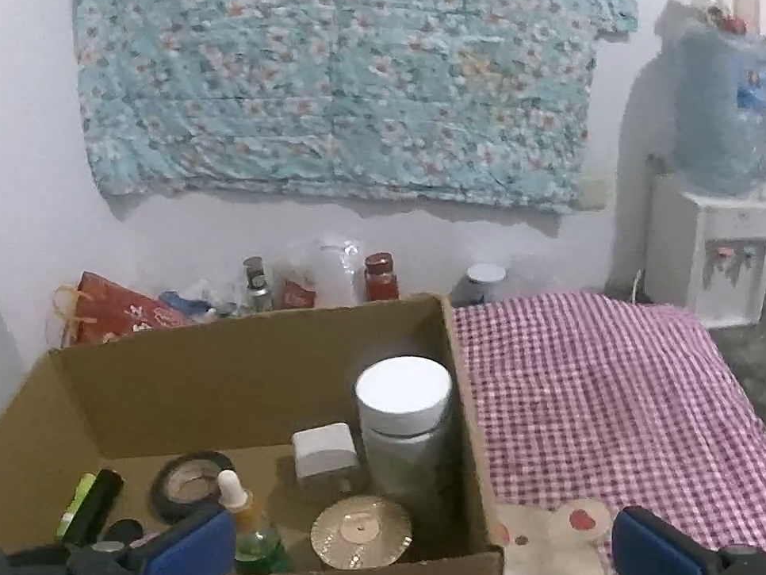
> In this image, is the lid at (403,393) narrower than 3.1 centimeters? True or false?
false
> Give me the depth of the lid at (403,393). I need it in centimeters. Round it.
around 30 centimeters
